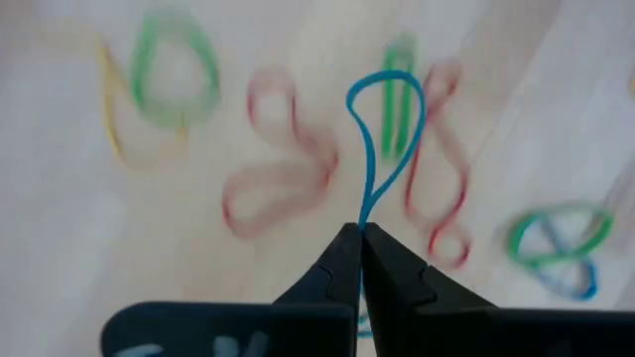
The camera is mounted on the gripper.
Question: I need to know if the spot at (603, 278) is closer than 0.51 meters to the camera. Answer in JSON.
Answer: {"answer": true}

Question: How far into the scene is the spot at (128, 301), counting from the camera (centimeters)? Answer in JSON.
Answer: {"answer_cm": 20.8}

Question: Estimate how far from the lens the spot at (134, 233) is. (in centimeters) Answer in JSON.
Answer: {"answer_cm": 20.5}

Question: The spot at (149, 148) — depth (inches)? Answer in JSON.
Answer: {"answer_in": 7.9}

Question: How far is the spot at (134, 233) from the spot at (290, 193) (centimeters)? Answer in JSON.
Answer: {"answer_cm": 10.3}

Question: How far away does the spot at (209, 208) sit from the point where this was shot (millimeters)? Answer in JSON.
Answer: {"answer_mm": 207}

